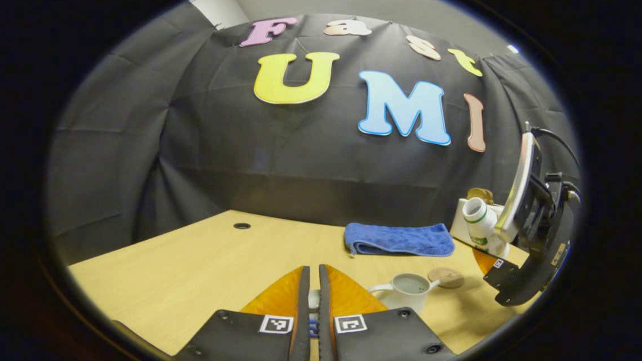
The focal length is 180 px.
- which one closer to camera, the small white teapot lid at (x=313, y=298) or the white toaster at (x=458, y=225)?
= small white teapot lid
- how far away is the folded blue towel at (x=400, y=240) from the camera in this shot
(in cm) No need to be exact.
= 48
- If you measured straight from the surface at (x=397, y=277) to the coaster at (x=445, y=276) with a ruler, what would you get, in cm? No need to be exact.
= 20
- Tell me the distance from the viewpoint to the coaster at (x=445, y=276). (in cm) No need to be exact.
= 28
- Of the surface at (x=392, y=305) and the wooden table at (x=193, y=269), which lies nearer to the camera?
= surface at (x=392, y=305)
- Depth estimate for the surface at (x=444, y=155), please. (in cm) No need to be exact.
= 63
